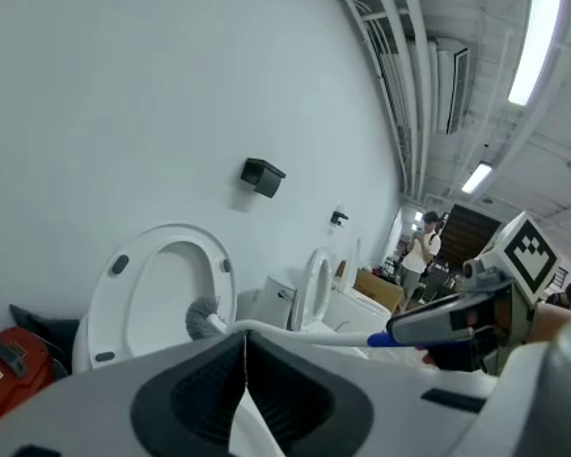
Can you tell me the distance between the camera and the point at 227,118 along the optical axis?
2.296 feet

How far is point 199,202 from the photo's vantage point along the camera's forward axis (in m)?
0.72

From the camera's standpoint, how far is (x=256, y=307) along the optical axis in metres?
1.01

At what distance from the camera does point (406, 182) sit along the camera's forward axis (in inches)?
166.86

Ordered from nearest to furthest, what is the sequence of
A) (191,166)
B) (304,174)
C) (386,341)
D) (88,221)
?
(386,341) → (88,221) → (191,166) → (304,174)

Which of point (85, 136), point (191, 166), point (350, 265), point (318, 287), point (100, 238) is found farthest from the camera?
point (350, 265)

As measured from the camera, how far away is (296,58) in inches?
34.36

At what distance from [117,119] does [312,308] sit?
1109 millimetres

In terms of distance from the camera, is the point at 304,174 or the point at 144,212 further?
the point at 304,174

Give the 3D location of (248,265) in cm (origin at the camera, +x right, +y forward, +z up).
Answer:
(-20.7, 109.1, -20.8)

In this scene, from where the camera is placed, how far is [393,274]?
263.3 cm

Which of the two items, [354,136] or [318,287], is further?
[354,136]

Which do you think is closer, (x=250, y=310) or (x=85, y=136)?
(x=85, y=136)

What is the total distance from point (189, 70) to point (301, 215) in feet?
3.47

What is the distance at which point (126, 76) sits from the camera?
1.227 feet

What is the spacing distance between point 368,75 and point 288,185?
1481 mm

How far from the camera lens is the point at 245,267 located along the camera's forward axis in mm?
1080

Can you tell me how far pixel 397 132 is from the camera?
261.4 centimetres

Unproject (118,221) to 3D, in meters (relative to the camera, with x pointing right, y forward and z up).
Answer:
(-0.524, 0.488, 0.028)

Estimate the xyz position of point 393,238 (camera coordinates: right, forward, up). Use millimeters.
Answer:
(2951, 5288, -260)

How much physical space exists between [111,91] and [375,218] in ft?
11.32

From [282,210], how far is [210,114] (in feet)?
2.21

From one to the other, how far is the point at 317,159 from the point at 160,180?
102.4 cm
